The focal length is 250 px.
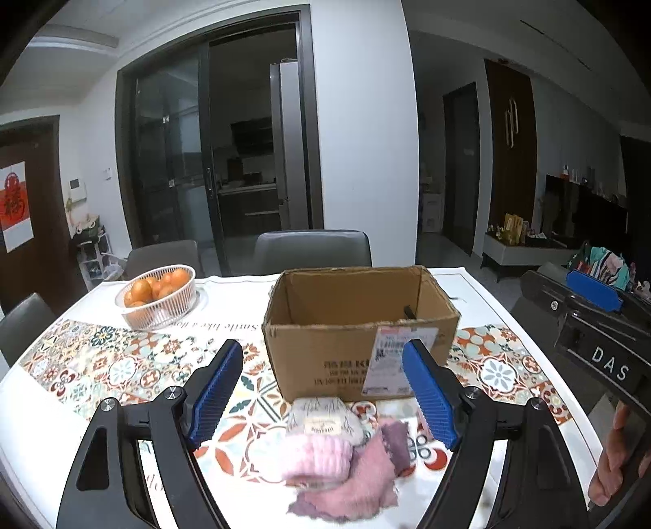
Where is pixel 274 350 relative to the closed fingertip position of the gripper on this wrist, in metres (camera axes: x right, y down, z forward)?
(-0.057, 0.052, 0.155)

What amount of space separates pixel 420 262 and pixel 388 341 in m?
2.511

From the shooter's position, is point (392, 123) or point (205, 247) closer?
point (392, 123)

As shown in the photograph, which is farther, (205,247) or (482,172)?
(482,172)

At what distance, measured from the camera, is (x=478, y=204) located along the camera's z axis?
2.358m

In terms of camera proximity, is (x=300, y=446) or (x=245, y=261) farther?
(x=245, y=261)

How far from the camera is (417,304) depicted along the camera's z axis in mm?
415

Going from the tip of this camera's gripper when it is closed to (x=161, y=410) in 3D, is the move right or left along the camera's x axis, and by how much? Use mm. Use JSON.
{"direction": "left", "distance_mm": 53}

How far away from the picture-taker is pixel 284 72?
125.0cm

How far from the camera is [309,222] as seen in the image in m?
1.593

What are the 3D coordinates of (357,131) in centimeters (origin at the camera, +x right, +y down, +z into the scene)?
(20.2, -83.1, 125.3)

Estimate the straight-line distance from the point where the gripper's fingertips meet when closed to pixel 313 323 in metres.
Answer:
0.316

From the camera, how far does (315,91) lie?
45.67 inches

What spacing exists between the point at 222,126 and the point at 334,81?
2674 millimetres

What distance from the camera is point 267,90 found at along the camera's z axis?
2734 millimetres

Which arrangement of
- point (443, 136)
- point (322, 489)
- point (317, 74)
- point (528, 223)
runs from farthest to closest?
point (443, 136), point (528, 223), point (317, 74), point (322, 489)

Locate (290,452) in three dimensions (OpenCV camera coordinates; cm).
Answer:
(-3.4, 18.5, 21.6)

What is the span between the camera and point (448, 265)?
245.4 cm

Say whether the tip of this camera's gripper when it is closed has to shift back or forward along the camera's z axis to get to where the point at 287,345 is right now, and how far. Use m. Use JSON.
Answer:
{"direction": "forward", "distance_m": 0.150}

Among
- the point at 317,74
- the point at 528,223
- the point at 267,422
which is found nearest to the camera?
the point at 267,422

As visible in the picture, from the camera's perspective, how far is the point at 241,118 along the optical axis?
2.946 metres

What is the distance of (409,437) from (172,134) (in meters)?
2.024

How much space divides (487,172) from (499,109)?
73.1 centimetres

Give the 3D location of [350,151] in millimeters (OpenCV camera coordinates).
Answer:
(163, -718, 1310)

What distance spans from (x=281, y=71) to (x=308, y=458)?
75.32 inches

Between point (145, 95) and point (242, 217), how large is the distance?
7.547 feet

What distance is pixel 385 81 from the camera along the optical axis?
109.6 cm
